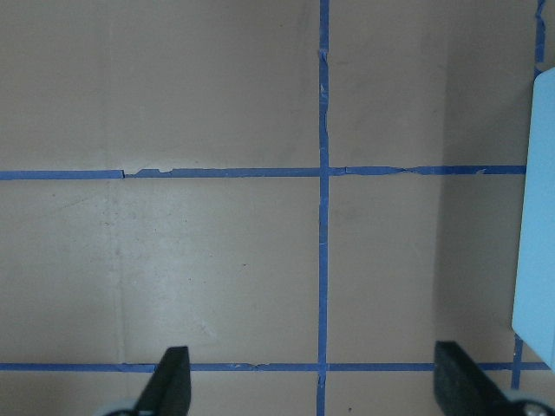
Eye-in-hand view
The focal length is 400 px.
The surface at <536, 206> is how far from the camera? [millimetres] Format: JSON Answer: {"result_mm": 439}
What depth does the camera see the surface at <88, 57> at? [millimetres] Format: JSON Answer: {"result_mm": 448}
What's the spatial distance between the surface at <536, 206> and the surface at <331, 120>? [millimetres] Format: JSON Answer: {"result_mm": 243}
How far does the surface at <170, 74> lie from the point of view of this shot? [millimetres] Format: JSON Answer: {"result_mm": 449}
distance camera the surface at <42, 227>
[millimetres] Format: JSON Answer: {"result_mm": 476}
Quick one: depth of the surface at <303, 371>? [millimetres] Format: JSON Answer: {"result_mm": 498}
